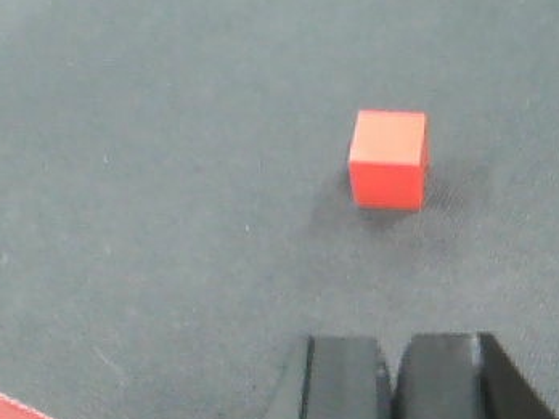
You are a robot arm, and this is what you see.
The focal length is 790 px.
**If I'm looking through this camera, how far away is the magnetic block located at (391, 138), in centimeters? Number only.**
38.8

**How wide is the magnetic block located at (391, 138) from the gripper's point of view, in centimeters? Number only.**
3.8

